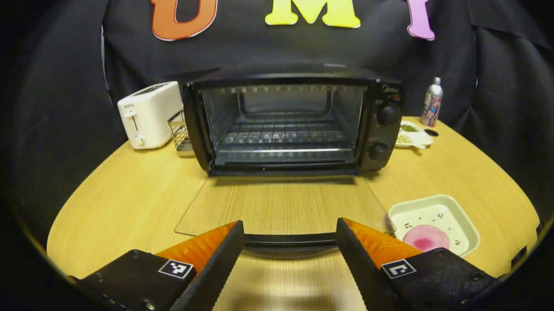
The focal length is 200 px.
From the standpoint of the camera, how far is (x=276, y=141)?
37.0 centimetres

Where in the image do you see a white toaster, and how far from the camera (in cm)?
[150,113], 38.2 cm

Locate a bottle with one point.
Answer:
(432, 101)

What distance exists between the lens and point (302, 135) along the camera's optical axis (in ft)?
1.26

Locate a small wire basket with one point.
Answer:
(180, 133)

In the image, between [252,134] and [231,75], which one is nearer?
[231,75]

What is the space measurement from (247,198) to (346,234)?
20.0 cm

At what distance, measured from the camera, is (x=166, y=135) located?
1.488 feet

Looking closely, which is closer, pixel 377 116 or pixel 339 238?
pixel 339 238

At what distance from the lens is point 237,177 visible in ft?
1.12

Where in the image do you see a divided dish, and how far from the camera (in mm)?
(413, 133), 414 mm

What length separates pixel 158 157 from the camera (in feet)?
1.34

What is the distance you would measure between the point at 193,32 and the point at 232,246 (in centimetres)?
69.9

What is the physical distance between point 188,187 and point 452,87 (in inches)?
39.72

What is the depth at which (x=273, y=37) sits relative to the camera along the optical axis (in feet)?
1.67

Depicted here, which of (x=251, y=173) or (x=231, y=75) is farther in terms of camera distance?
(x=251, y=173)

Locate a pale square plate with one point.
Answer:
(452, 211)

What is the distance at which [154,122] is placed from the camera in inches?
15.80

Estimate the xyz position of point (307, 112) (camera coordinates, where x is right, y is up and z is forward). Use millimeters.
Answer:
(78, 126, 484)

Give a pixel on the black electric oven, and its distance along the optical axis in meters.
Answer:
(295, 121), 0.447 meters

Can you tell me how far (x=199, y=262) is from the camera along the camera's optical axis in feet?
0.28

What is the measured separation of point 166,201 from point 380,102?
1.266 ft

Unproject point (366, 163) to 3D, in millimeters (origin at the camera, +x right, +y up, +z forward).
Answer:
(149, -17, 297)
